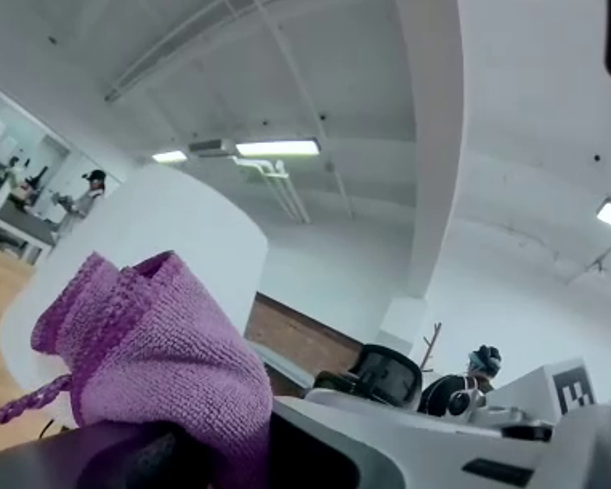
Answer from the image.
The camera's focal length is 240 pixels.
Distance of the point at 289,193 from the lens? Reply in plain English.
The depth of the point at 289,193 is 3.6 meters.

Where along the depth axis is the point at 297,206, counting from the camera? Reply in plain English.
The camera depth at the point at 297,206 is 3.8 meters.

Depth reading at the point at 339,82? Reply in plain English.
The point at 339,82 sits 2.5 meters from the camera.

